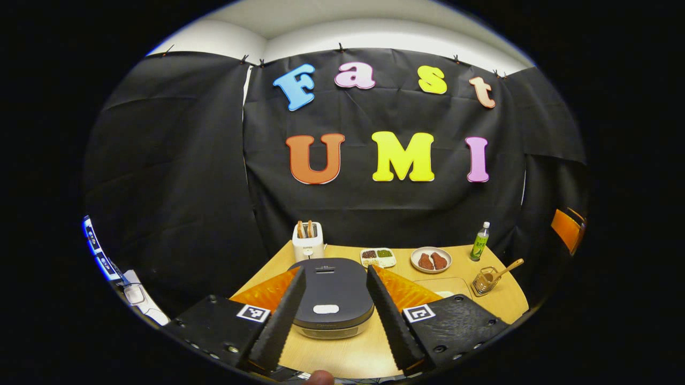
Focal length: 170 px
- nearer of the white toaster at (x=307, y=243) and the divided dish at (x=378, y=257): The white toaster.
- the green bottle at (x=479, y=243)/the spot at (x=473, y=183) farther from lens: The spot at (x=473, y=183).
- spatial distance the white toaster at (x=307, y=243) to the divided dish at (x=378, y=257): 31.5 cm.
